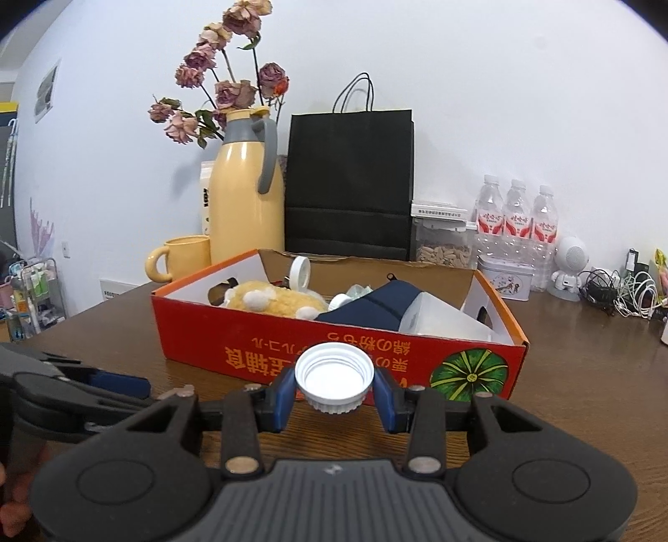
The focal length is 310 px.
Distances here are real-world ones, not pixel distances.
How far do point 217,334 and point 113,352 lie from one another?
0.526 ft

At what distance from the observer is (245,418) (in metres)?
0.076

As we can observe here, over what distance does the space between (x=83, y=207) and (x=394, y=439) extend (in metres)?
1.476

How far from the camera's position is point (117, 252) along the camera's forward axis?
96.9cm

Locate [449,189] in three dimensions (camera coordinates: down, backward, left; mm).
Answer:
(-235, -598, -241)

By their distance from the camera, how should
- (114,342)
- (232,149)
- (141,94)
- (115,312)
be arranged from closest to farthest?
1. (114,342)
2. (115,312)
3. (232,149)
4. (141,94)

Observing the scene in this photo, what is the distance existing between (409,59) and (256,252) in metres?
0.543

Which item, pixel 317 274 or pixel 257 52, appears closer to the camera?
pixel 317 274

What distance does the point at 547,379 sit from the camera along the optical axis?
0.261 m

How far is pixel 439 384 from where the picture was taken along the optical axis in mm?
211

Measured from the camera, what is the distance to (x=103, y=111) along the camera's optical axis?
80.1 centimetres

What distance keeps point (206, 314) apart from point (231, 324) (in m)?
0.026

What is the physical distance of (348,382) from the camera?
0.452 ft

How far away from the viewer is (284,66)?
598mm

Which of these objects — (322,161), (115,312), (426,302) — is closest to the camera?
(426,302)

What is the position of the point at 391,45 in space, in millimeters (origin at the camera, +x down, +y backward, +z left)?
(-575, -515, -128)

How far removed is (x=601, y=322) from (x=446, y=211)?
357mm

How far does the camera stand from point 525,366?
28.7cm

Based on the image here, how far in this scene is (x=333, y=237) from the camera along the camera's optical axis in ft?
1.934

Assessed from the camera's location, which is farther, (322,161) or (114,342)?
(322,161)

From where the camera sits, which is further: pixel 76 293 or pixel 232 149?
pixel 76 293

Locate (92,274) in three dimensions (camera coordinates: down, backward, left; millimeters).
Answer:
(-118, -1077, 1088)

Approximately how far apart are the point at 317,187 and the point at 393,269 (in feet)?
0.869
